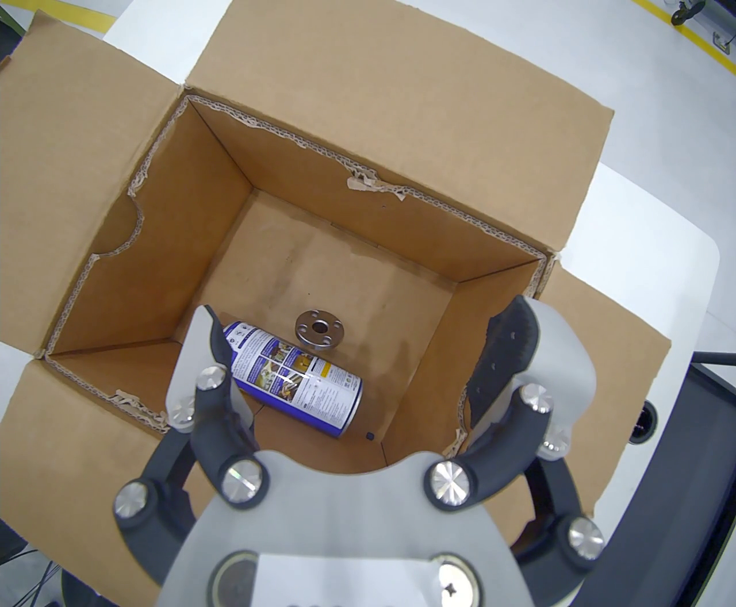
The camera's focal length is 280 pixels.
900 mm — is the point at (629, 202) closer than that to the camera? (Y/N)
Y
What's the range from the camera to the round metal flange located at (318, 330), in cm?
about 32.5 cm
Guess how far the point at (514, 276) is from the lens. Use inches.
about 8.7 in
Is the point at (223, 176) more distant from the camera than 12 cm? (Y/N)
Y
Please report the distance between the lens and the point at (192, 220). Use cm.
about 27.2 cm
